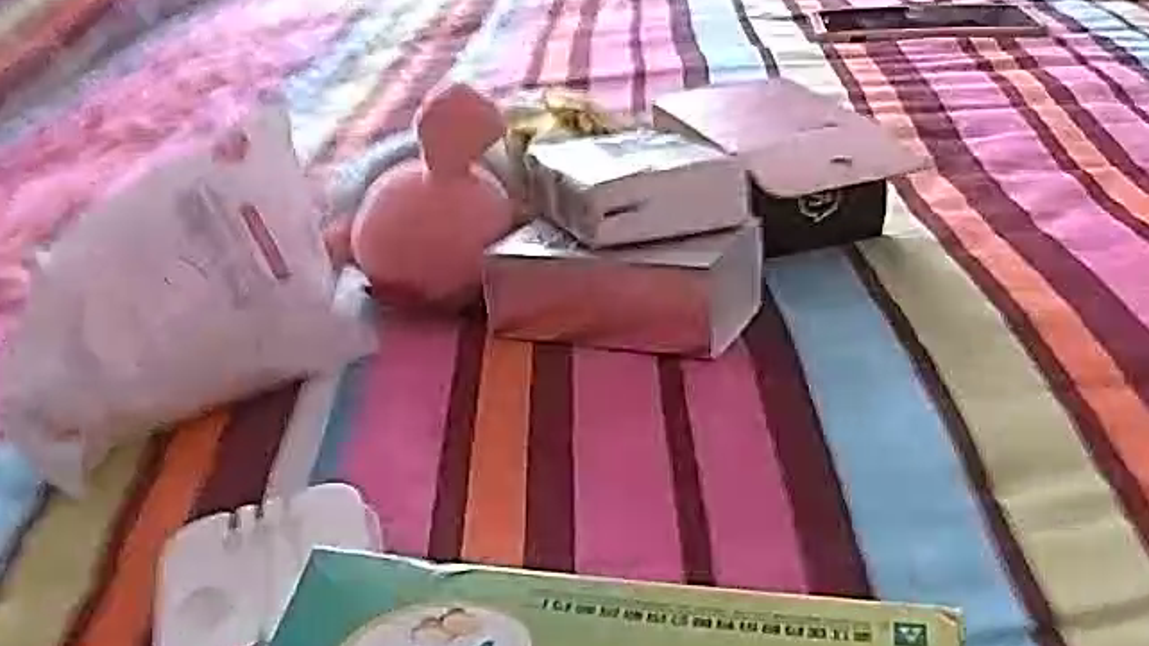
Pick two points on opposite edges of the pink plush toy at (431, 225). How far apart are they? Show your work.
Physical size ≈ 7.4 cm
Edge pixels: (390, 298), (499, 109)
Size in pixels = √((499 − 390)² + (298 − 109)²) = 218 px
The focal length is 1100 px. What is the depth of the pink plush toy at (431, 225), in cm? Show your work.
Distance from the camera = focal length × physical size ÷ size in pixels = 1100 × 7.4 ÷ 218 = 37.3 cm
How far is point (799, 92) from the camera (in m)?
0.404
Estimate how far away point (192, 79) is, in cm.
77.7
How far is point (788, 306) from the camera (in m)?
0.348
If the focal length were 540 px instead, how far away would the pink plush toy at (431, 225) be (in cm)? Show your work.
Distance from the camera = focal length × physical size ÷ size in pixels = 540 × 7.4 ÷ 218 = 18.3 cm
